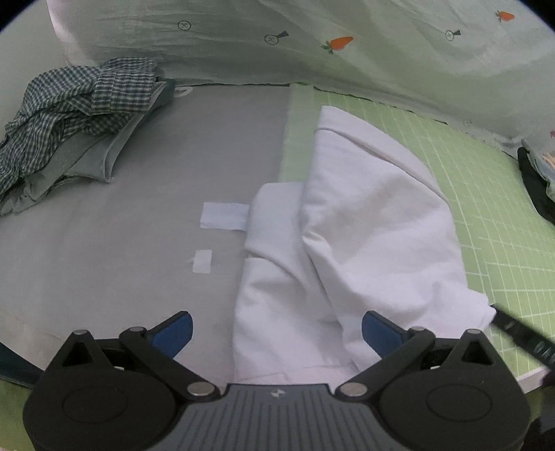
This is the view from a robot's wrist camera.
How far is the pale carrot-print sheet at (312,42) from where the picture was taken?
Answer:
Approximately 16.7 in.
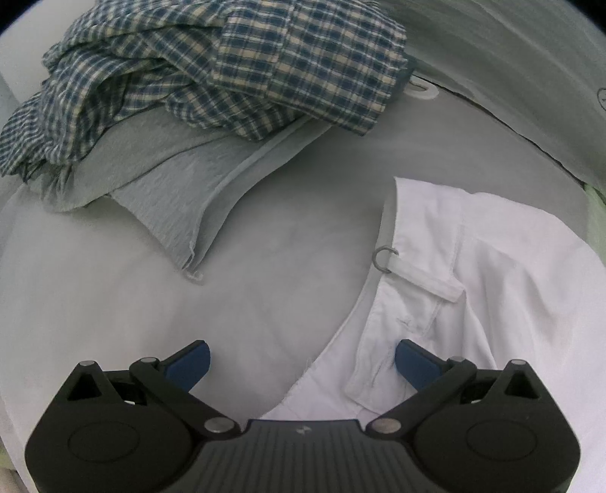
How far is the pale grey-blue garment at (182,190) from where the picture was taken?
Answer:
Approximately 6.5 in.
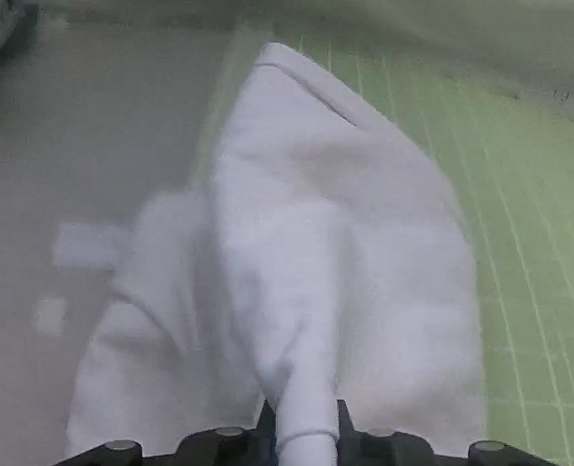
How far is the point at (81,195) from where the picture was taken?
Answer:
Approximately 13.9 in.
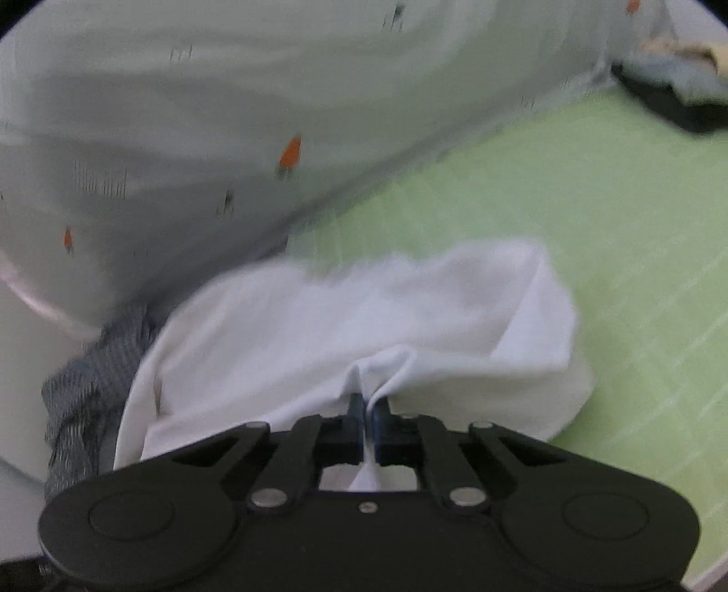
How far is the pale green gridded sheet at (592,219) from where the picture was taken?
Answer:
Approximately 10.7 in.
